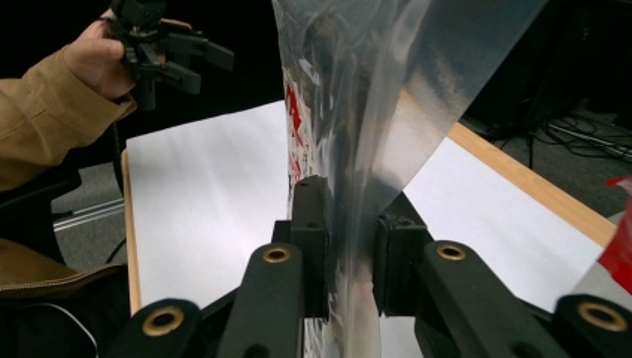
Q1. closer one? the point at <410, 49> / the point at <93, 61>
A1. I'd say the point at <410, 49>.

Q2. From the camera, how far is the point at <532, 273>, in centimeters?
A2. The depth is 36.1 cm.

Q3. Not the pixel distance, the real one: how far is the point at <348, 324> from the point at <433, 99>, in centimeters?
A3. It comes to 7.0 cm.

Q4. How far does the point at <431, 76> sit from the point at <78, 267>, in centimeters?
A4. Around 146.3 cm.

Q5. Checking: how far is the point at <410, 49> from the point at <532, 273>, in centimeters?
A5. They're about 39.2 cm apart.

Q6. Depth to the point at <431, 76>, please. Report lengths in centimeters.
A6. I'd estimate 7.3 cm.

Q7. Determine whether the point at <348, 324> or the point at <433, 99> is closer to the camera.
A7. The closer one is the point at <433, 99>.

Q8. Looking at this photo, what's the depth of the point at <78, 267>, in centimeters?
A8. Approximately 117.6 cm.

